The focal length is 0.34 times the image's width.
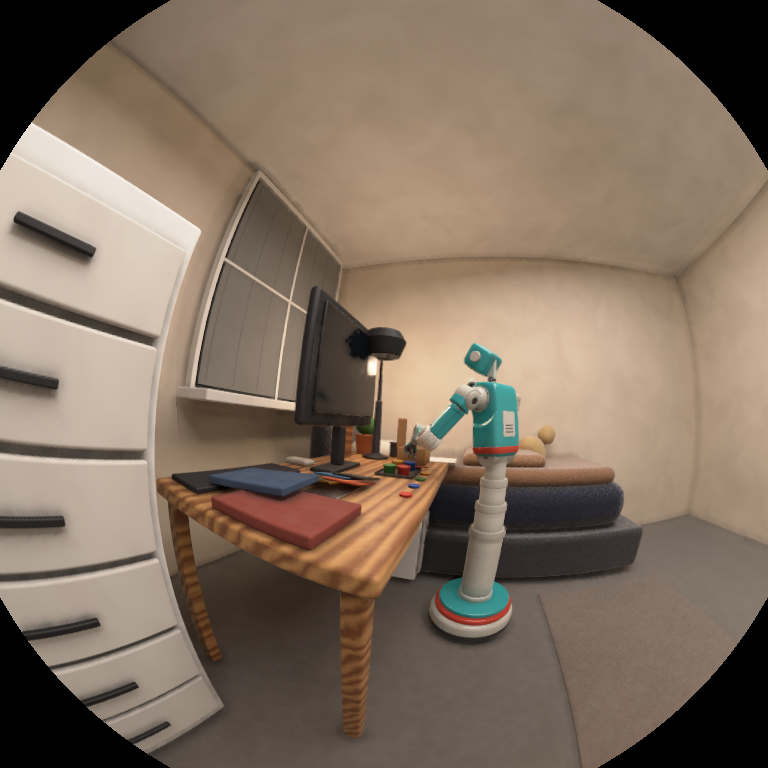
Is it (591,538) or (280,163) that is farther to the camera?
(280,163)

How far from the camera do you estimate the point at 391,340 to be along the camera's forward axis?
1261mm

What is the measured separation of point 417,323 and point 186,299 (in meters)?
1.900

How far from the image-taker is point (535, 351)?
79.93 inches

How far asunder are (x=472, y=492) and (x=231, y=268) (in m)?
1.888

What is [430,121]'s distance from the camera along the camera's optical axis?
3.140ft

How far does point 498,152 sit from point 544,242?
1.086 m

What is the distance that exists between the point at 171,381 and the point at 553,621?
2.203 metres

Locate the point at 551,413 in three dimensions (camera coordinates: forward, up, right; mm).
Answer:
(1915, -249, 1411)

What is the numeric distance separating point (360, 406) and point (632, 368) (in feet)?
8.101

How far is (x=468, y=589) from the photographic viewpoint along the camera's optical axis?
867 millimetres

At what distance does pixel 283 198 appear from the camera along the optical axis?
1.530 m

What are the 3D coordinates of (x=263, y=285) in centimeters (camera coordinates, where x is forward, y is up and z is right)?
(149.8, 63.2, -77.3)

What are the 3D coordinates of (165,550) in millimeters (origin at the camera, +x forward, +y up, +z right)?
(837, -859, -1128)

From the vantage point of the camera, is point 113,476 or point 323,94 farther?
point 323,94

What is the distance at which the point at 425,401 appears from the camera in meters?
2.276

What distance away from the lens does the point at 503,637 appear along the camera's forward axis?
697 mm

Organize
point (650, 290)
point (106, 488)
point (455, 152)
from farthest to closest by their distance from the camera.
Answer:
1. point (650, 290)
2. point (455, 152)
3. point (106, 488)

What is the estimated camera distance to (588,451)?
1750 millimetres

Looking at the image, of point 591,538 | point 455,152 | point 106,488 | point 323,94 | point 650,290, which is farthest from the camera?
point 650,290

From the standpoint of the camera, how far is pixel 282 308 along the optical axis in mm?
1712

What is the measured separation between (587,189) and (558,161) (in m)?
0.357

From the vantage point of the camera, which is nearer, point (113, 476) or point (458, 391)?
point (113, 476)
